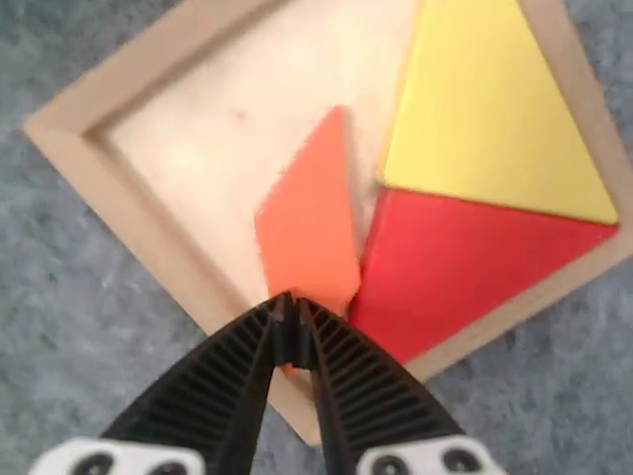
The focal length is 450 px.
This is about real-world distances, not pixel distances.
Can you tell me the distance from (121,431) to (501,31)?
0.118 metres

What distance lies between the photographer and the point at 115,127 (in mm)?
112

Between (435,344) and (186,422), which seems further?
(435,344)

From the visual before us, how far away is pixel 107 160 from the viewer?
112 millimetres

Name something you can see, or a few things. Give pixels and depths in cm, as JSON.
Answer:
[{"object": "square wooden tray", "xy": [149, 213], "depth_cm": 11.6}, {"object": "orange parallelogram", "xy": [306, 227], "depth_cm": 12.3}, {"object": "red triangle", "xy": [455, 262], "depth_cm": 12.5}, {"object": "yellow triangle", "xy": [485, 110], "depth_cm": 11.3}]

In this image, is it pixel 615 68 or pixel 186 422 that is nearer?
pixel 186 422

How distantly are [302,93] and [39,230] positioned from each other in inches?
3.04

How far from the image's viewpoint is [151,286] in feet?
0.411

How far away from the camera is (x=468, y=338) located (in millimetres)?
132

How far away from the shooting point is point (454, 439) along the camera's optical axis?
7.6 centimetres

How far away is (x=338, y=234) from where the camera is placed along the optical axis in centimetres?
12.4

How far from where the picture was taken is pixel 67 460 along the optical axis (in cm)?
7.0

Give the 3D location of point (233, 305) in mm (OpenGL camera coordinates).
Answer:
(-22, -20, -126)

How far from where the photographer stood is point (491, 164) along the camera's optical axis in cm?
11.7

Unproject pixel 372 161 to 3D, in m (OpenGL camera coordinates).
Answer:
(0.016, 0.019, -0.120)

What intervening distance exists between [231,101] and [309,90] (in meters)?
0.020

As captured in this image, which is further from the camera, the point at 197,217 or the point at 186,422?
the point at 197,217

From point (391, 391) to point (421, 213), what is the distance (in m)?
0.049
